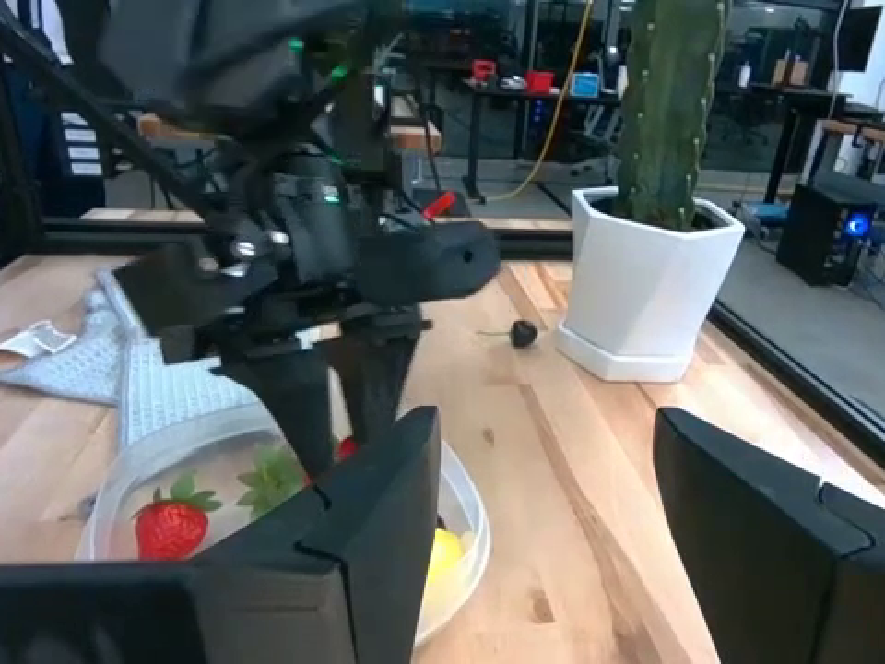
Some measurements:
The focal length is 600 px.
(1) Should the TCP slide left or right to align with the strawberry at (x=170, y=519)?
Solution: left
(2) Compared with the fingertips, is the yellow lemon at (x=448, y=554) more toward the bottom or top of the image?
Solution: bottom
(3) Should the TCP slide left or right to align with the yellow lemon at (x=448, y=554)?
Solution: left
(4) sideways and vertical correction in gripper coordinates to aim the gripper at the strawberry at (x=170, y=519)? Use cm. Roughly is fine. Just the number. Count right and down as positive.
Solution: [-17, 13]
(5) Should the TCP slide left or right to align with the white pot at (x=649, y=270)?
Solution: right
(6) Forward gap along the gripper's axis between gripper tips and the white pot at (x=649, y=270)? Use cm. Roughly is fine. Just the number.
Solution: 33
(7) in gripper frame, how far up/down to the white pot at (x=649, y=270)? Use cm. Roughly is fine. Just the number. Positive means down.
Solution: 6
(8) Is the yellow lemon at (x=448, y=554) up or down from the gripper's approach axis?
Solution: down
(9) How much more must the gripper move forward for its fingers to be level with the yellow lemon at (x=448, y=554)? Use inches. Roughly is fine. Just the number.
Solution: 4
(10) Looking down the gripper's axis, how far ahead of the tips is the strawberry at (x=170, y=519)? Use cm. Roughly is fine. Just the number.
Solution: 14
